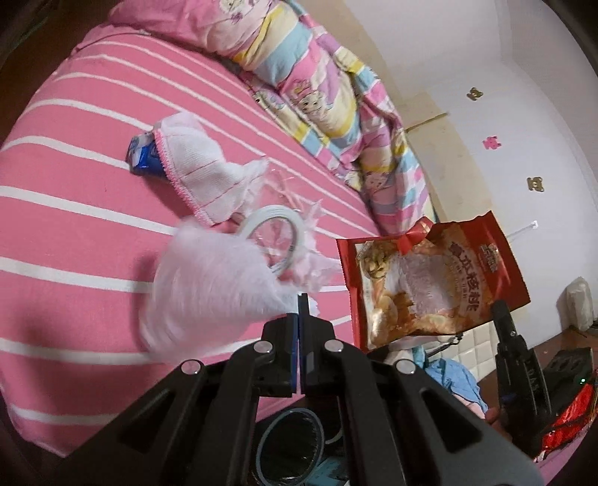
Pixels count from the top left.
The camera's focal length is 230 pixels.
> What is the distance between the camera and pixel (409,107)? Tell me briefly.
Around 178.2 centimeters.
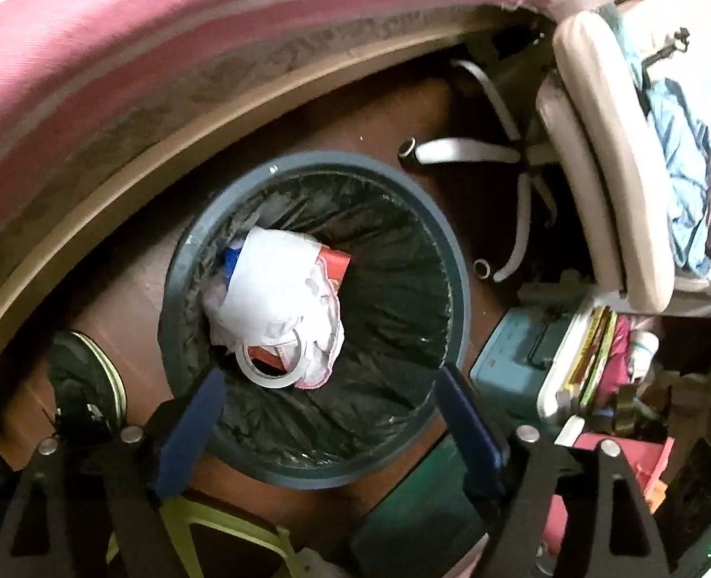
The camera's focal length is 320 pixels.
> What is the distance between the camera and pixel (523,87)? Tell me briefly.
Around 64.8 centimeters.
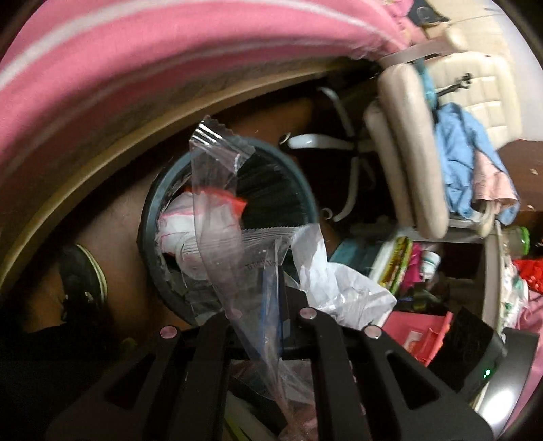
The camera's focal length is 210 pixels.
> What is the distance between the camera and pixel (416,111)? Tell me briefly.
Around 30.9 centimeters.
